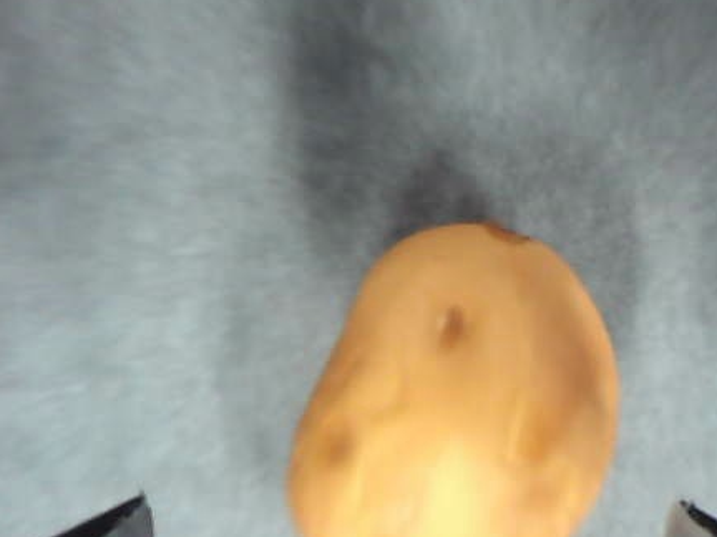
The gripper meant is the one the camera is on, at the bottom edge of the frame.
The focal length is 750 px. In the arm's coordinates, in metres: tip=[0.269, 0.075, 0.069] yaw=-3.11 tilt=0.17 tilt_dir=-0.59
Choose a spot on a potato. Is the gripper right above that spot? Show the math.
Potato: at (455, 436)
Spot straight below the gripper: (430, 491)
Gap right in the image: about 0.004 m
Gap up in the image: about 0.011 m
Image right, in the arm's axes = (cos(yaw), sin(yaw)) = (cos(-3.11), sin(-3.11)) = (-1.000, -0.032)
Image up, in the arm's axes = (-sin(yaw), cos(yaw)) = (0.032, -1.000)
Move = gap right * image right + gap up * image up = 0.004 * (-1.000, -0.032) + 0.011 * (0.032, -1.000) = (-0.004, -0.011) m
Target = tip + move = (0.269, 0.075) + (-0.004, -0.011) = (0.265, 0.064) m
Distance to move = sqrt((-0.004)^2 + (-0.011)^2) = 0.012 m
Lined up (within 0.02 m)? 0.012 < 0.02, so yes
